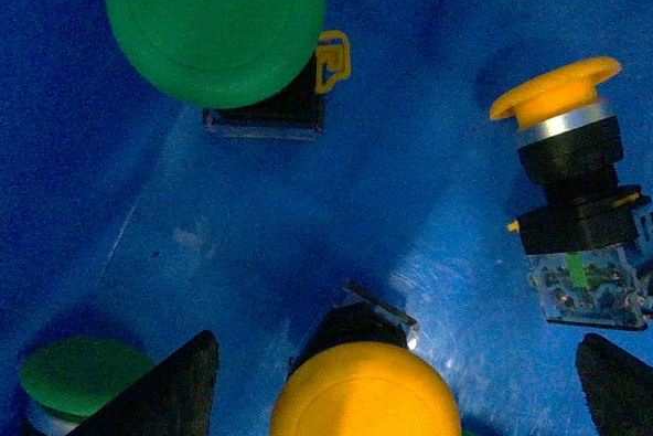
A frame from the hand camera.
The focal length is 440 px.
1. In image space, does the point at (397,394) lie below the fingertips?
yes
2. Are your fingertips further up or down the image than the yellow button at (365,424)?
up
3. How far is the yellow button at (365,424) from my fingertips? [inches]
0.9 in
